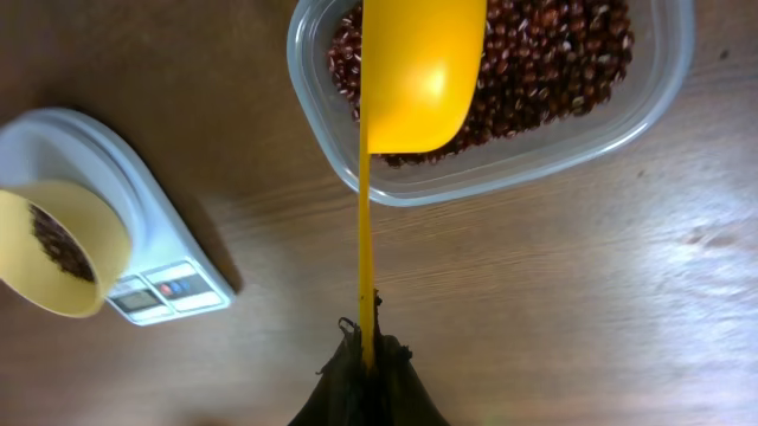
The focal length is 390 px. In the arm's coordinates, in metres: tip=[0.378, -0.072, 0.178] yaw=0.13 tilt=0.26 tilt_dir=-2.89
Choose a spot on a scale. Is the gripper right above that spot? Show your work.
Scale: pixel (59, 147)
Spot straight below the gripper: (434, 182)
Gap right in the image ≈ -0.299 m
Gap up in the image ≈ -0.015 m (as if seen from straight overhead; perspective puts the point's pixel above the landing spot)
Image right, in the arm's axes = (cos(yaw), sin(yaw)) = (cos(0.13), sin(0.13)) = (0.992, 0.130)
Image up, in the arm's axes = (-sin(yaw), cos(yaw)) = (-0.130, 0.992)
Move = gap right × image right + gap up × image up = -0.299 × (0.992, 0.130) + (-0.015) × (-0.130, 0.992) = (-0.295, -0.054) m
New position = tip + move = (0.378, -0.072) + (-0.295, -0.054) = (0.083, -0.126) m
Length of the move = √((-0.295)² + (-0.054)²) = 0.300 m
Lined up (within 0.02 m)? 0.300 ≥ 0.02, so no
